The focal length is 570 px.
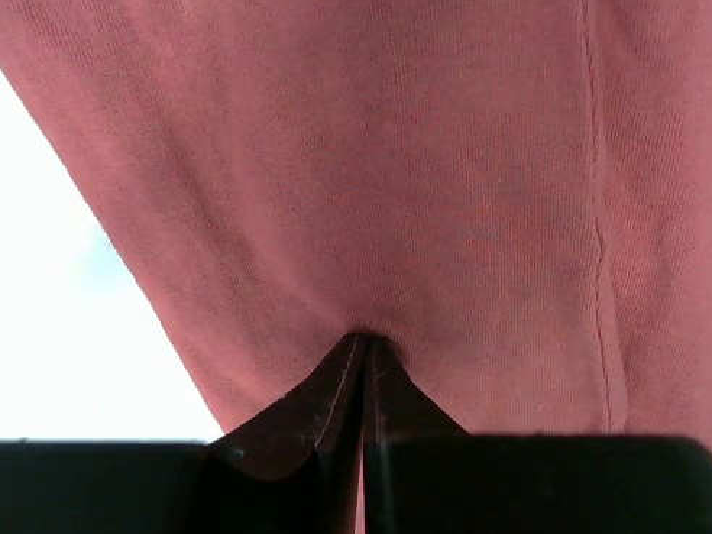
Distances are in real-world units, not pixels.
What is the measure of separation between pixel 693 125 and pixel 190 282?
11.9 centimetres

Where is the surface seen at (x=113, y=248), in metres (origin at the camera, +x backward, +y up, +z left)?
(-0.140, 0.004, 0.059)

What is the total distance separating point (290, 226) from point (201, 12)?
0.153ft

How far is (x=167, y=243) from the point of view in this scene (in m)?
0.138

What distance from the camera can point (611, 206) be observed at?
0.397ft

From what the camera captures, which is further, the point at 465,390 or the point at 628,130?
the point at 465,390

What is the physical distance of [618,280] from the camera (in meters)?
0.131

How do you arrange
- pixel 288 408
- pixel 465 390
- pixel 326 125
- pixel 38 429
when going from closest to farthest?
pixel 288 408 < pixel 326 125 < pixel 465 390 < pixel 38 429

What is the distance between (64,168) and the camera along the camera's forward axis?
130 millimetres

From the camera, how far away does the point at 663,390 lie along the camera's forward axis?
147mm

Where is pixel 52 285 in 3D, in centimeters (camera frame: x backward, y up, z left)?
(-14.8, -0.5, 7.7)

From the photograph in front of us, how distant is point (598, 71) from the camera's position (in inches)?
4.23

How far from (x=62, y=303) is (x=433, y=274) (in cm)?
9.7

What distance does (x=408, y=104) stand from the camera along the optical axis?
0.376 feet

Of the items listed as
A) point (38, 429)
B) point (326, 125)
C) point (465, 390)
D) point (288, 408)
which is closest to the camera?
point (288, 408)

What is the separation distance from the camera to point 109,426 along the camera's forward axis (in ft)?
0.574

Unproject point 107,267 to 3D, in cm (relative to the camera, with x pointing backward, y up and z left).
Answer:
(-14.3, 0.0, 6.1)

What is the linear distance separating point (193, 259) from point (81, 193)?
0.029m

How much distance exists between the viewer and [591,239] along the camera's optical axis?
124 mm

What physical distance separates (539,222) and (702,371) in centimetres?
6.6

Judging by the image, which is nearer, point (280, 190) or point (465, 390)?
point (280, 190)

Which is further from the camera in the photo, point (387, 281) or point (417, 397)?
point (387, 281)
